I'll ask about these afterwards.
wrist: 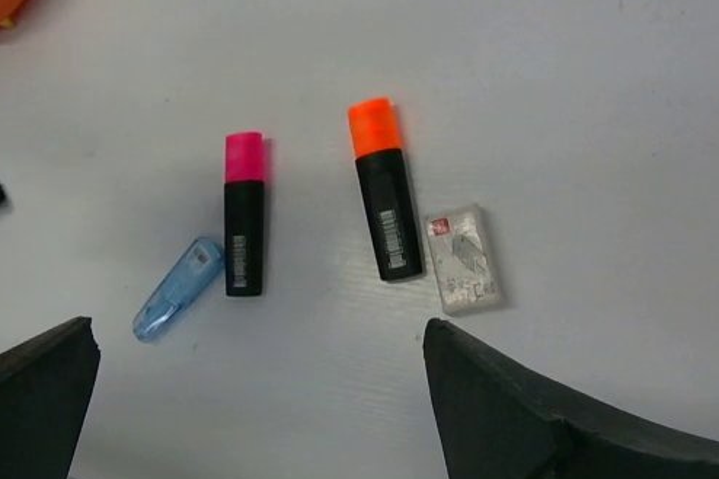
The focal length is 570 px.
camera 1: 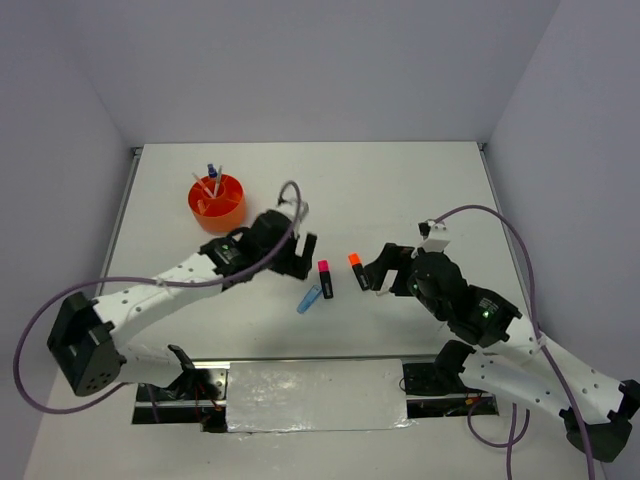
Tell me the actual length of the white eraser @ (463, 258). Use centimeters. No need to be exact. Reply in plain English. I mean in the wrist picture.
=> It's 5 centimetres long.
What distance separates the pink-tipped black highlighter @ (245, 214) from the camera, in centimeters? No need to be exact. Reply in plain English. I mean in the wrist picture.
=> Its depth is about 36 centimetres.
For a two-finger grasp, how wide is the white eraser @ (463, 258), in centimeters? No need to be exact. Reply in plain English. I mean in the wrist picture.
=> The white eraser @ (463, 258): about 3 centimetres.
